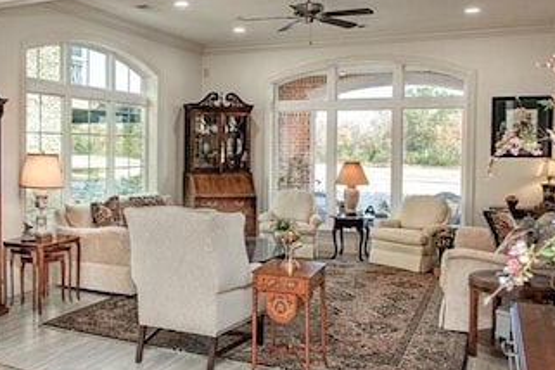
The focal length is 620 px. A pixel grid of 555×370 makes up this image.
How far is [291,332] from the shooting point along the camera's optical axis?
16.0 feet

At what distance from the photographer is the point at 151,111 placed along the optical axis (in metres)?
8.43

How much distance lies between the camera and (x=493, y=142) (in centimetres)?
852

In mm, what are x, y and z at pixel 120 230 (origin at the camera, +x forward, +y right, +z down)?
(5870, -1546, 450)

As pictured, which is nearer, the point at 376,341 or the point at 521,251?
the point at 521,251

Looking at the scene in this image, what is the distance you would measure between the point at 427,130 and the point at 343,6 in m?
2.68

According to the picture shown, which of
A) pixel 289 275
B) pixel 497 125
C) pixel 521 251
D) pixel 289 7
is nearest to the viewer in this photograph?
pixel 521 251

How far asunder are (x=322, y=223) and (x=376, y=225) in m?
1.23

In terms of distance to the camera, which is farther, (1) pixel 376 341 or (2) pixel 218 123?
(2) pixel 218 123

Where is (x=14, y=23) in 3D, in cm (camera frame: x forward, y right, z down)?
(577, -257, -159)

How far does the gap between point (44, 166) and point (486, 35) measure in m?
5.92

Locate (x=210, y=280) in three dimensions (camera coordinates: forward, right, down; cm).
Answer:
(386, -43, 61)

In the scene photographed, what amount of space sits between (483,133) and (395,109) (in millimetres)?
1214

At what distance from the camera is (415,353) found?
4.56m

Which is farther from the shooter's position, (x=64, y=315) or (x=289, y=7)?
(x=289, y=7)

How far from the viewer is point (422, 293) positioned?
6536 mm

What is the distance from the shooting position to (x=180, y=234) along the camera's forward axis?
386cm

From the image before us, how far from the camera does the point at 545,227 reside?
3.92 meters

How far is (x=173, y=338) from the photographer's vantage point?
184 inches

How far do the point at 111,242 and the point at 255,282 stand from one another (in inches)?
96.0

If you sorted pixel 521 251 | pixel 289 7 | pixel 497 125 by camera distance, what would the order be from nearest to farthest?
pixel 521 251, pixel 289 7, pixel 497 125

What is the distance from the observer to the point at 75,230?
5946 mm

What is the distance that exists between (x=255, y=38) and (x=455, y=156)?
10.5 ft
